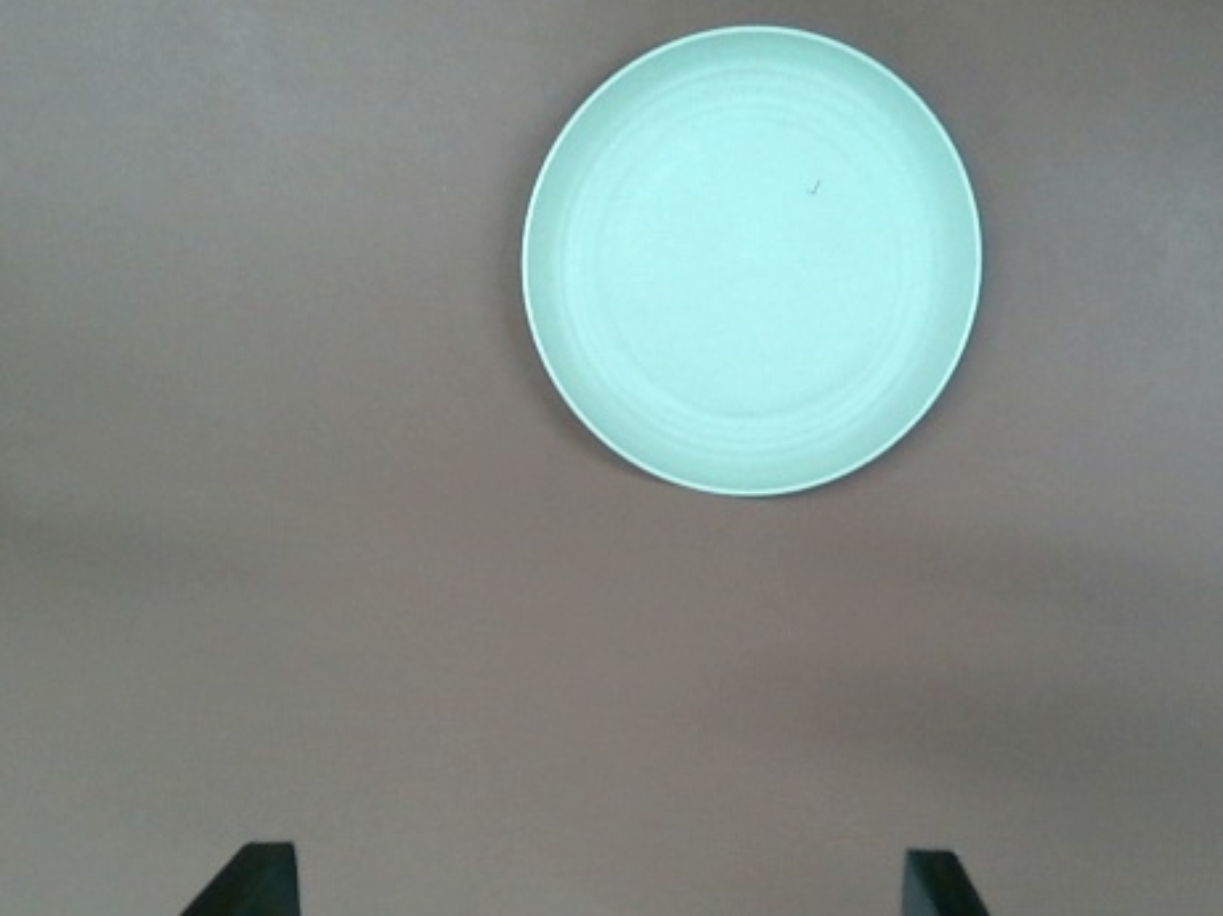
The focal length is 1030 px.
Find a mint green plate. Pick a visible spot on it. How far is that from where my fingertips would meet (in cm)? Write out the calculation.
Where the fingertips would meet: at (610, 872), depth ≈ 16.4 cm
Mint green plate: at (752, 229), depth ≈ 51.6 cm
Ahead = object depth - fingertip depth = 51.6 - 16.4 = 35.2 cm
Right of the fingertips ≈ 4.8 cm
Down from the fingertips ≈ -19.5 cm
Distance = √(ahead² + right² + down²) = √(35.2² + 4.8² + (-19.5)²) = 40.5 cm
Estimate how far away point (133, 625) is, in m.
0.572
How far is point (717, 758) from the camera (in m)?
0.582
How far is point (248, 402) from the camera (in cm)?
54.4
